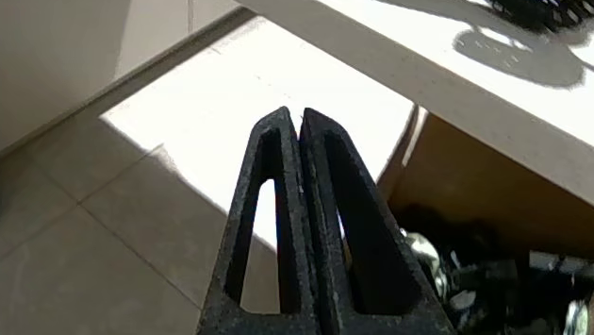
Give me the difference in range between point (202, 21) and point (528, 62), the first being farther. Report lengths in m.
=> 1.0 meters
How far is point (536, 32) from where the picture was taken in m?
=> 0.4 meters
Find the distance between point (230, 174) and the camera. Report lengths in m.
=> 1.3 meters
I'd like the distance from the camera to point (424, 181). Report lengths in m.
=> 1.1 meters
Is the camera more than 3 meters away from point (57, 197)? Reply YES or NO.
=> NO
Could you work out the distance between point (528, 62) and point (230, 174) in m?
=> 0.9 meters
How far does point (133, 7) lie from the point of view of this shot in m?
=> 1.2 meters
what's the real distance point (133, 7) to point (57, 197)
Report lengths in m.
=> 0.4 meters
